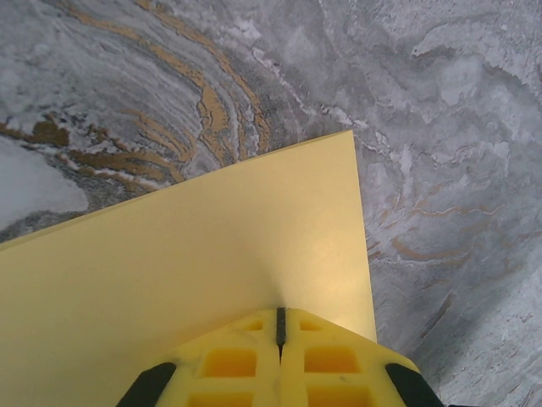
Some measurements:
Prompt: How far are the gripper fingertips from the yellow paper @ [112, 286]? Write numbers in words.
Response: Two inches

